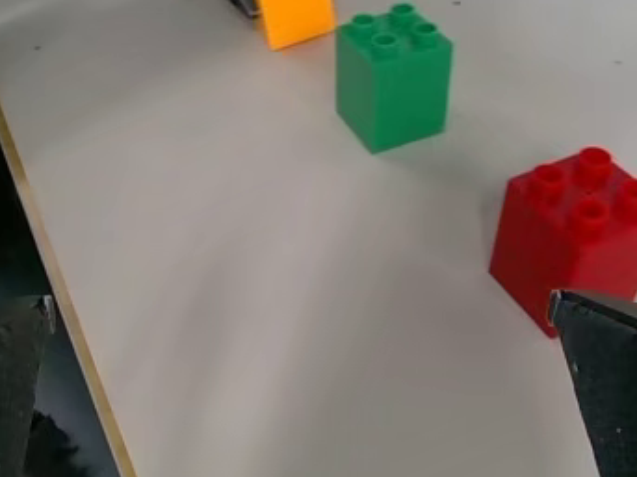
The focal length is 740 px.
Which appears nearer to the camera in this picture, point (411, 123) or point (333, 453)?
point (333, 453)

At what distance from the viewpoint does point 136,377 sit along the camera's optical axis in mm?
207

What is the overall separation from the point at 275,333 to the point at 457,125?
0.12m

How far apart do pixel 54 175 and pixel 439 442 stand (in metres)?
0.17

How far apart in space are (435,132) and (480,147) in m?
0.02

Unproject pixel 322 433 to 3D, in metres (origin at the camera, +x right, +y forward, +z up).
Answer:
(0.001, 0.193, -0.052)

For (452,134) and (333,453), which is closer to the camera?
(333,453)

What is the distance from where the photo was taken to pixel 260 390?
0.666 ft

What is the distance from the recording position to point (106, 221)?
0.25m

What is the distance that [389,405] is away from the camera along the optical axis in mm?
198

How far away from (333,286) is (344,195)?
0.04 m

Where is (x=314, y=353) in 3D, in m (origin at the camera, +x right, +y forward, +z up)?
(-0.001, 0.211, -0.033)

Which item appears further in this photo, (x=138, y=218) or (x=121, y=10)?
(x=121, y=10)

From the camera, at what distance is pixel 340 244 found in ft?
0.79

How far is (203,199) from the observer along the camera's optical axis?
26.0 cm

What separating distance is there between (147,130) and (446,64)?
118 mm

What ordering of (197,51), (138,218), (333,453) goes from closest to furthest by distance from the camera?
(333,453) < (138,218) < (197,51)

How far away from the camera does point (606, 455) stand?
92 millimetres

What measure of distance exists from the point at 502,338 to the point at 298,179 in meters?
0.10

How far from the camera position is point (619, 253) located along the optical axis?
19.7 centimetres

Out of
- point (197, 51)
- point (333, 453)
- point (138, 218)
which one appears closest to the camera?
point (333, 453)

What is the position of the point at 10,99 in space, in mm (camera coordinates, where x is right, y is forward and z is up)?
(-133, 309, 60)

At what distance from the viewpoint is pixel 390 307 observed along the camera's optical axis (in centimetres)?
22.3
